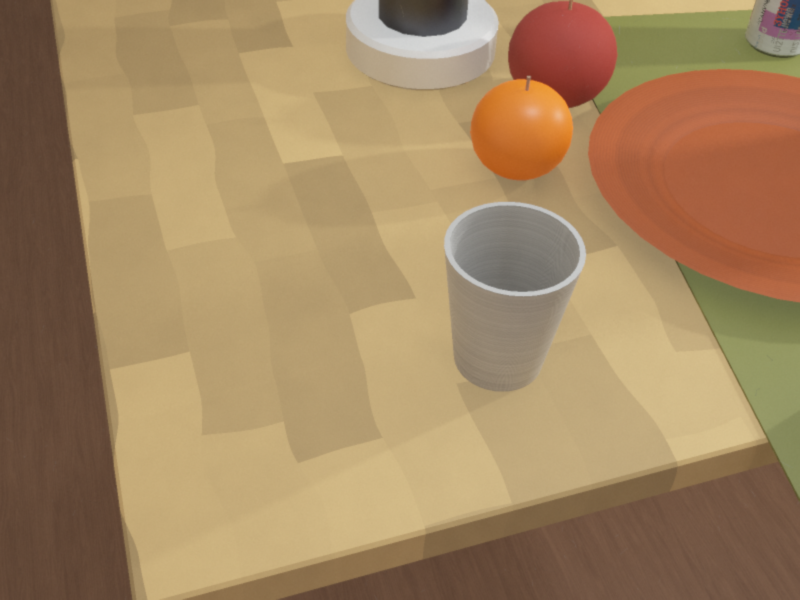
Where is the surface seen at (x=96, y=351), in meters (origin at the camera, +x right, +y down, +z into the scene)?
(-0.559, 0.095, 1.777)

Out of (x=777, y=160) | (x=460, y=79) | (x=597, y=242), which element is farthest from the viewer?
(x=460, y=79)

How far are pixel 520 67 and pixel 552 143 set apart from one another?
9.8 centimetres

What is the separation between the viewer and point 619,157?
687 mm

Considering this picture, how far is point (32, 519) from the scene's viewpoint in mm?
1522

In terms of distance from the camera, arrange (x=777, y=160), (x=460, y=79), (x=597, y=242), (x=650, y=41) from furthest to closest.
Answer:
1. (x=650, y=41)
2. (x=460, y=79)
3. (x=777, y=160)
4. (x=597, y=242)

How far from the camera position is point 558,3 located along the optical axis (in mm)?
718

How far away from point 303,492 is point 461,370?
118 millimetres

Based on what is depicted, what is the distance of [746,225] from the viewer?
0.650 meters

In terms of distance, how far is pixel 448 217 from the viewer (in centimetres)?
65.6

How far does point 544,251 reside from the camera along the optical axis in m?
0.538

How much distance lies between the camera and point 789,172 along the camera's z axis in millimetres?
694

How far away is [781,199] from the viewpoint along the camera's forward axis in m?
0.672

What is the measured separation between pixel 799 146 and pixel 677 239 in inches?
6.60

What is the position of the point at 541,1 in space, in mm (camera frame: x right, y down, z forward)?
(129, -272, 877)

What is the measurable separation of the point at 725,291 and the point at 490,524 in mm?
230

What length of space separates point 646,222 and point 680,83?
17.9 centimetres

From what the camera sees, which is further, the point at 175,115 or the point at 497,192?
the point at 175,115

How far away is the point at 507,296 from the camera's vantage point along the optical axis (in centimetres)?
48.0

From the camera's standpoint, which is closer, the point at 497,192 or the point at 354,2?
the point at 497,192

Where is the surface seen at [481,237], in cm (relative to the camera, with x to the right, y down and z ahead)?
(4.5, -3.5, 53.8)

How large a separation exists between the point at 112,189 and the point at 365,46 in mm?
229

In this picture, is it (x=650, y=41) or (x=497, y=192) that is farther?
(x=650, y=41)
